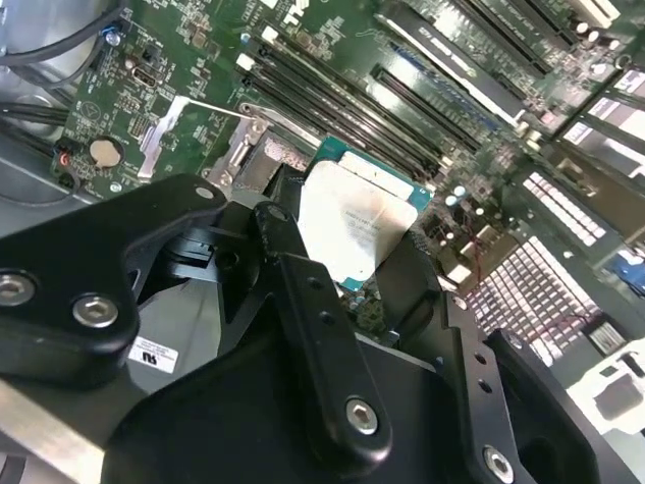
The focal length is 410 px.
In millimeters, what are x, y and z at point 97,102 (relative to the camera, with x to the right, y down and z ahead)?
(-149, -92, 263)

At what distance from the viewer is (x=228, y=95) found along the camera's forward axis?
0.264m

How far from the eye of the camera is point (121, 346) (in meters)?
0.061

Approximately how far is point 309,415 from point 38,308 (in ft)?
0.145

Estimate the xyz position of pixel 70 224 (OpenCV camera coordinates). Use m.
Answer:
(-0.048, -0.003, 0.076)

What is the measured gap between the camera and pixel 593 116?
0.879 feet

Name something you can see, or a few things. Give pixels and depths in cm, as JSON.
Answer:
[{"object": "cpu", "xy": [359, 224], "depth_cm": 15.1}]

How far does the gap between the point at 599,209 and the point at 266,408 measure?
237mm

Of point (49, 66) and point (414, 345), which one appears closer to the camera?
point (414, 345)

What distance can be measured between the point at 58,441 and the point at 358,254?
0.117 metres

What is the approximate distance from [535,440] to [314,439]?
2.51 inches

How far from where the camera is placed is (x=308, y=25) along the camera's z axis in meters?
0.244

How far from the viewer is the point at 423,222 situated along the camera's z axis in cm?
32.4

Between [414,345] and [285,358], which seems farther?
[414,345]

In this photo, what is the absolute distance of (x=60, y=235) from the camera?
0.072m

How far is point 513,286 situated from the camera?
28.3cm

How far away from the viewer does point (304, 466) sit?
0.061 metres

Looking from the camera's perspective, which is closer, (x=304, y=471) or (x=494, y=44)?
(x=304, y=471)
